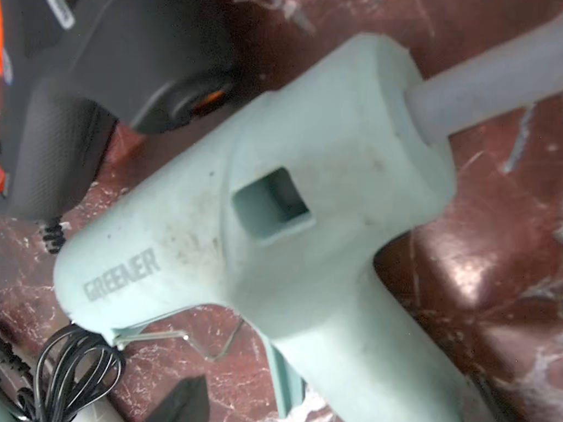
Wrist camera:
| lateral gap from the jaws to the black glue gun at [87, 62] | left 7 cm |
| fingertip plane to the black glue gun at [87, 62] | 4 cm |
| wrist cam up-down from the gripper's centerline to the black glue gun at [87, 62] | up 7 cm |
